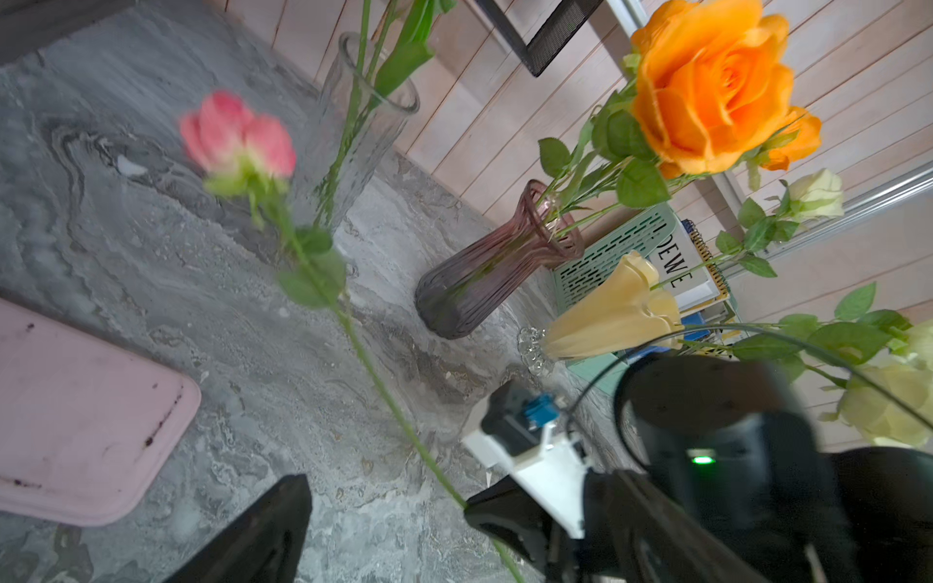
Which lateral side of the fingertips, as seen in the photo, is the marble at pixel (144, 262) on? Left.
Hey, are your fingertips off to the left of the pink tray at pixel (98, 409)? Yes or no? No.
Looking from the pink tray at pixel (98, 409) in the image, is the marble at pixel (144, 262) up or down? Up.
